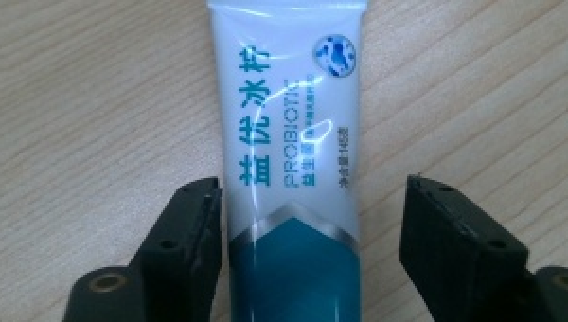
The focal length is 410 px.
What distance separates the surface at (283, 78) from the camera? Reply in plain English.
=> Looking through the camera, the surface at (283, 78) is about 111 millimetres away.
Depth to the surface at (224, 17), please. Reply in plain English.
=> Seen from the camera, the surface at (224, 17) lies at a depth of 116 millimetres.
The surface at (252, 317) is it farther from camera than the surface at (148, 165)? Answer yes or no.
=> No.
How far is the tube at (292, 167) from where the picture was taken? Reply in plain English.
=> The camera sees the tube at (292, 167) at a depth of 108 millimetres.
